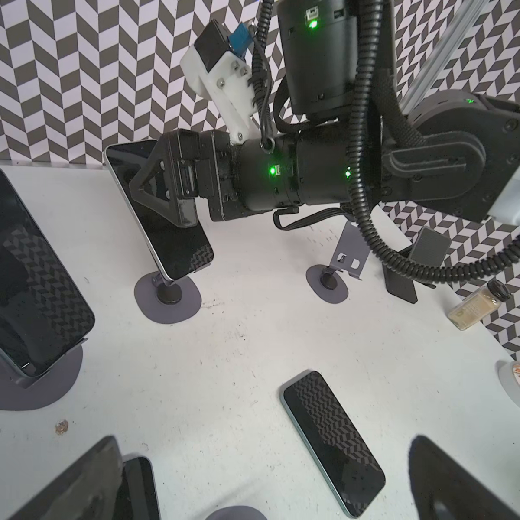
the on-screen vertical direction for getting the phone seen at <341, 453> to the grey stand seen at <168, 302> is up
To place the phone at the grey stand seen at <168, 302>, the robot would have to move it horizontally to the left in the image.
